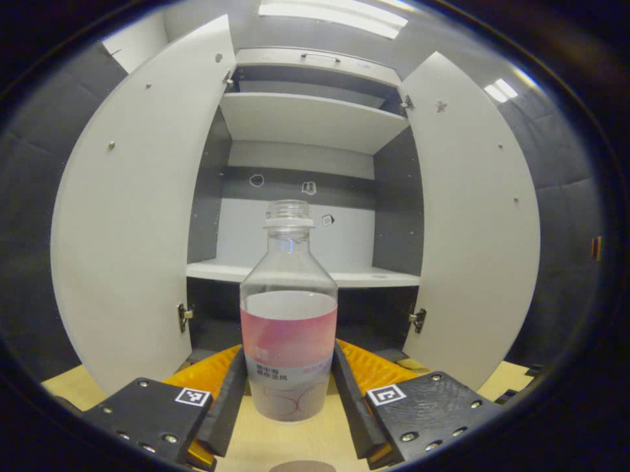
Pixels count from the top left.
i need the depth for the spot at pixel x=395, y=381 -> ~8.0 centimeters
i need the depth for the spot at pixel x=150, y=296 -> ~21.7 centimeters
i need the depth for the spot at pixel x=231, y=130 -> ~53.2 centimeters
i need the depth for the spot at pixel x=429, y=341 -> ~31.8 centimeters
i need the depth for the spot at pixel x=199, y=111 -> ~30.0 centimeters
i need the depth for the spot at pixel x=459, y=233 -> ~31.2 centimeters
